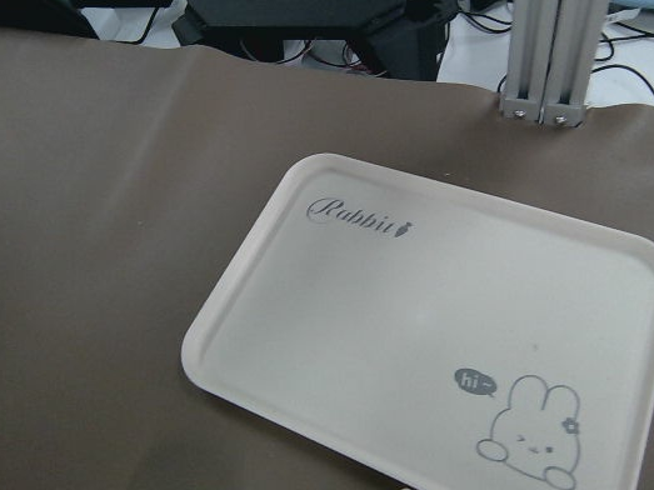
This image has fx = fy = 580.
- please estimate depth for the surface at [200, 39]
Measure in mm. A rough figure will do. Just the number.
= 619
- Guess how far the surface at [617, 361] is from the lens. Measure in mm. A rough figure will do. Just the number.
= 370
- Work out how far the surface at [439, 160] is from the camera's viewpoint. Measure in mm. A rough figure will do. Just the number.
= 485
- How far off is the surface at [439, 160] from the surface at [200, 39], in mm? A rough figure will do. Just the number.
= 303
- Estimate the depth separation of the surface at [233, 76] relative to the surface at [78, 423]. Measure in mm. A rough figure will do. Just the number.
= 163
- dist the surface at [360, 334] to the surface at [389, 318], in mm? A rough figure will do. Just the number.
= 24
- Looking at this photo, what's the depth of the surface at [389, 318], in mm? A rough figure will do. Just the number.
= 418
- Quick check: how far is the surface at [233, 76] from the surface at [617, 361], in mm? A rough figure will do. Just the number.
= 434
